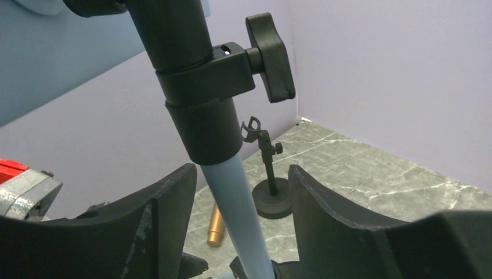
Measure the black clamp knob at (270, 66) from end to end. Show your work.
Real span ≈ 3.6 cm
Edges: (256, 15), (280, 101)
Span in pixels = √((280 − 256)² + (101 − 15)²) = 89 px
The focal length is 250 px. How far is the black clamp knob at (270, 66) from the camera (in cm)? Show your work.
Depth = focal length × real span / span in pixels = 250 × 3.6 / 89 = 10.1 cm
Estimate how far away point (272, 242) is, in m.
0.509
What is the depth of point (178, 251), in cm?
11.3
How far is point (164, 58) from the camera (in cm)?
9.1
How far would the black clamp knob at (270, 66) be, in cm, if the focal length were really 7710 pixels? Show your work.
Depth = focal length × real span / span in pixels = 7710 × 3.6 / 89 = 311.9 cm
